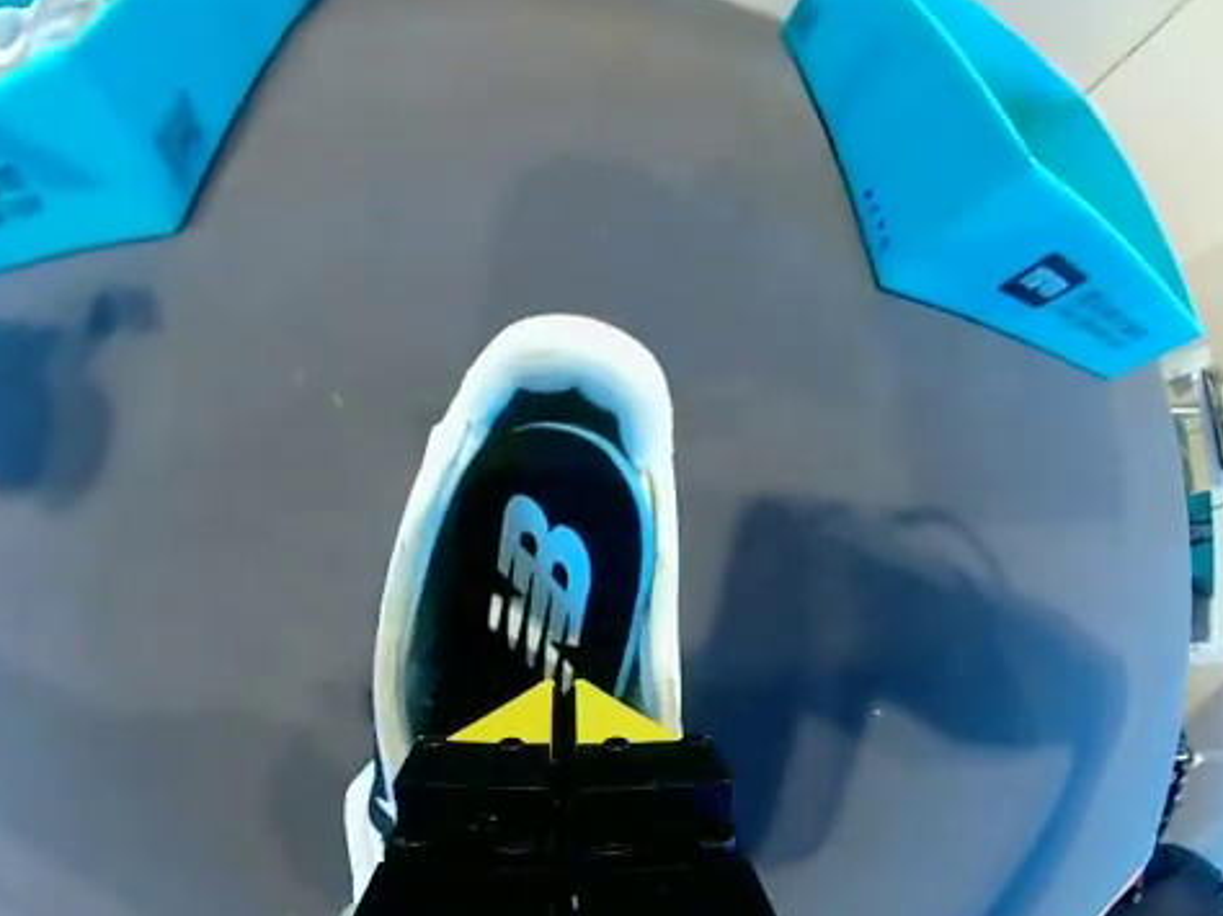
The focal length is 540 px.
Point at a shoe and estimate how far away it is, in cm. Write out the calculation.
Position in the image: (532, 574)
Edges: (382, 591), (677, 643)
Size in the image = sqrt((677 - 382)^2 + (643 - 591)^2) = 300 px
Real size ≈ 7.4 cm
Depth = focal length * real size / size in the image = 540 * 7.4 / 300 = 13.3 cm
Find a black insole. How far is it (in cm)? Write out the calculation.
Position in the image: (561, 483)
Edges: (429, 568), (635, 607)
Size in the image = sqrt((635 - 429)^2 + (607 - 568)^2) = 210 px
Real size ≈ 5.2 cm
Depth = focal length * real size / size in the image = 540 * 5.2 / 210 = 13.4 cm
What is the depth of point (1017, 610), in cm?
25.8
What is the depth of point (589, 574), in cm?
13.4
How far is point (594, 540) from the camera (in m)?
0.133
